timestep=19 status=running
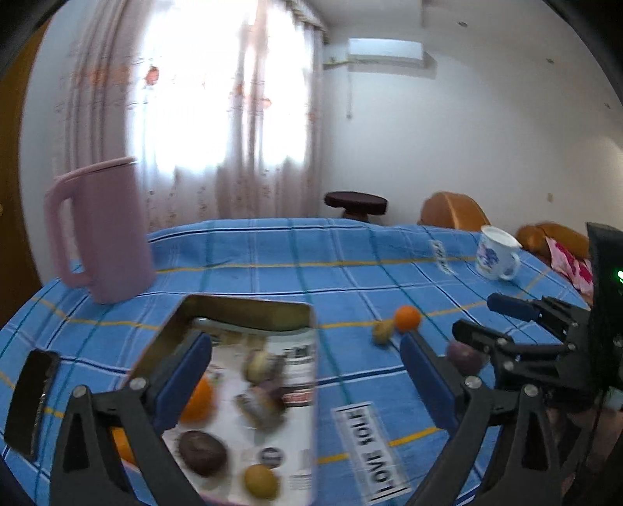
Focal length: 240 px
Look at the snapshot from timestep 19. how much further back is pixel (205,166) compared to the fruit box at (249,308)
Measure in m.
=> 0.867
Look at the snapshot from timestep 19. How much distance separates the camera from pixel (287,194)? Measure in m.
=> 2.080
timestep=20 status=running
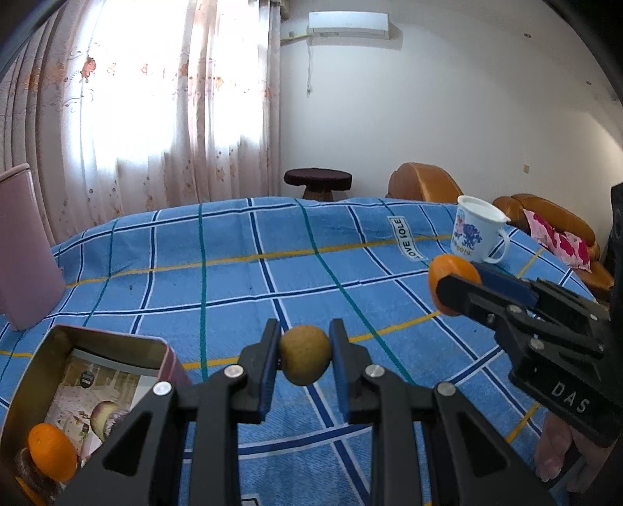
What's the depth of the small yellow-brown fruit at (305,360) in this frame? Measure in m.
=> 0.098
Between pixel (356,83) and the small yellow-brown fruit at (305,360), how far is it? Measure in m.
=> 2.589
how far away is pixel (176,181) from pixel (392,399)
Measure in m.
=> 1.411
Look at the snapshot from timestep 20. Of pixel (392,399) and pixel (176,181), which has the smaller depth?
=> pixel (392,399)
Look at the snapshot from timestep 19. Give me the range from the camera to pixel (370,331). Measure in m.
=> 0.275
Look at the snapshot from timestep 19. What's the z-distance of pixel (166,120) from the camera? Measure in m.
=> 0.796
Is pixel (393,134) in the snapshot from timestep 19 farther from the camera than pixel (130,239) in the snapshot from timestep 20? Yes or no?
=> Yes.
